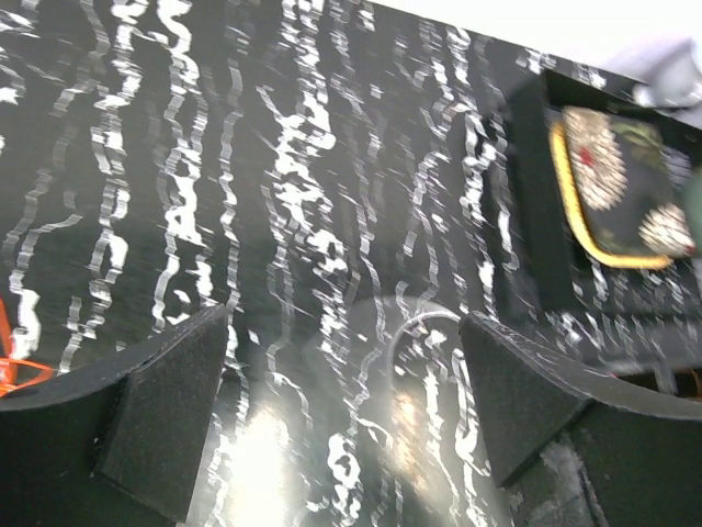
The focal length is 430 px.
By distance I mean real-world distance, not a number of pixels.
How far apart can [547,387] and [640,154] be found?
2.070ft

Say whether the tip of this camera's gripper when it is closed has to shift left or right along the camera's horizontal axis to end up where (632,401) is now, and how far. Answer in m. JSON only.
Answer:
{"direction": "right", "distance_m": 0.051}

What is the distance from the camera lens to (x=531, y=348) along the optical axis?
0.359 ft

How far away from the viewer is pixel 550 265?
0.469 meters

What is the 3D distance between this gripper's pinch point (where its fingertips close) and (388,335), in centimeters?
27.6

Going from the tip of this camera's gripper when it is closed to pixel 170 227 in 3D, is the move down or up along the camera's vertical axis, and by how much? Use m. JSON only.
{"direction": "up", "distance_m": 0.054}

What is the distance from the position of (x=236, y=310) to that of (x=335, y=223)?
0.130 metres

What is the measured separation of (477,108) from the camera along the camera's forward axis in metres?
0.544

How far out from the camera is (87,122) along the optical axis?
368mm

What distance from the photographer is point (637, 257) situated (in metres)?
0.521

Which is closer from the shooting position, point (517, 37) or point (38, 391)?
point (38, 391)

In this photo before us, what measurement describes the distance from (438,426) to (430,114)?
0.352 m

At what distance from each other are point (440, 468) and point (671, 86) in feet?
2.136

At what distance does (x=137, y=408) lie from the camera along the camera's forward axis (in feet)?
0.277

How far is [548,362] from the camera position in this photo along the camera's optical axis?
0.098m

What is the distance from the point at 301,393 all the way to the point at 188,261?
0.495 feet

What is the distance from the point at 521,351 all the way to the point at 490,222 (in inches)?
16.58

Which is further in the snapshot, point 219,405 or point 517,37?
point 517,37

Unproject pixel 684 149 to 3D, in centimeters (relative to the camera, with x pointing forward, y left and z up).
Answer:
(66.7, -52.5, 18.6)

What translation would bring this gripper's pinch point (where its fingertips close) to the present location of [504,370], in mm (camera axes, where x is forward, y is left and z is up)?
(-35, -42, -8)

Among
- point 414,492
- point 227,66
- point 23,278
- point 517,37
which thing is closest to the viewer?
point 23,278

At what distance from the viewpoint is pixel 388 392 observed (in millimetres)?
404

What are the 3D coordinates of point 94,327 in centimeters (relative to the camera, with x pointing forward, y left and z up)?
(33.1, 20.1, -4.7)

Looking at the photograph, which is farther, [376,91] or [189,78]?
[376,91]

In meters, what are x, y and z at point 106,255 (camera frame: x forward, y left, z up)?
(0.347, 0.201, 0.010)

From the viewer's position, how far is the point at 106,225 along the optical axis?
0.353 metres

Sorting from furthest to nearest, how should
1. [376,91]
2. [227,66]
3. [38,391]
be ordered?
[376,91] > [227,66] > [38,391]
